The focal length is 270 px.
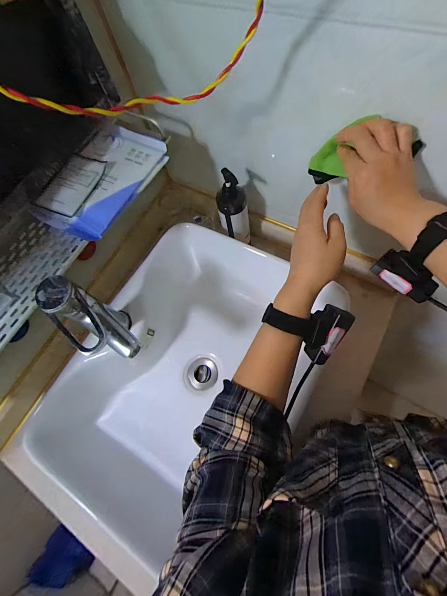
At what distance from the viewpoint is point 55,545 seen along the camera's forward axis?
891 millimetres

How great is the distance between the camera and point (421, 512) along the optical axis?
0.17 metres

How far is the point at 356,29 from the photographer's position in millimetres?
264

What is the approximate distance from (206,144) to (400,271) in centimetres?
39.8

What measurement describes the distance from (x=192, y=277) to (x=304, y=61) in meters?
0.38

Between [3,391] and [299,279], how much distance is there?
0.54 metres

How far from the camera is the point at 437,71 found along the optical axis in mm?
253

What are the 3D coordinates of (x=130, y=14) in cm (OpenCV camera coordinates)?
(-12.9, -39.3, 36.9)

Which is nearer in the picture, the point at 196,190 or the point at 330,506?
the point at 330,506

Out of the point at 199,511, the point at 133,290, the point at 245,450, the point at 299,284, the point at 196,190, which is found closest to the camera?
the point at 199,511

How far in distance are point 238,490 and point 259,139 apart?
471 mm

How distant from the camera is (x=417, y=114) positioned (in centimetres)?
29.1

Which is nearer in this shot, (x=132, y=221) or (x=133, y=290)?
(x=133, y=290)

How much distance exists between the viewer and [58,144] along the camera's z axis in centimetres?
39.9

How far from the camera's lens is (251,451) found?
26.4cm

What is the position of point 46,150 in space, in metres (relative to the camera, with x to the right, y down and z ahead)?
(-0.257, -0.214, 0.386)

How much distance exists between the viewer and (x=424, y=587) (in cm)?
13.5

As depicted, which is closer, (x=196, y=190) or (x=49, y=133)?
(x=49, y=133)

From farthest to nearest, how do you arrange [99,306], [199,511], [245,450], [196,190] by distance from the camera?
1. [196,190]
2. [99,306]
3. [245,450]
4. [199,511]

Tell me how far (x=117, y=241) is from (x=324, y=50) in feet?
1.59

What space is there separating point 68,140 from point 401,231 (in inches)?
19.04

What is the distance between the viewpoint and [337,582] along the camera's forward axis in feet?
0.48

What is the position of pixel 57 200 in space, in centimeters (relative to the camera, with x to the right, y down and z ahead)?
(-24.4, -14.3, 39.0)
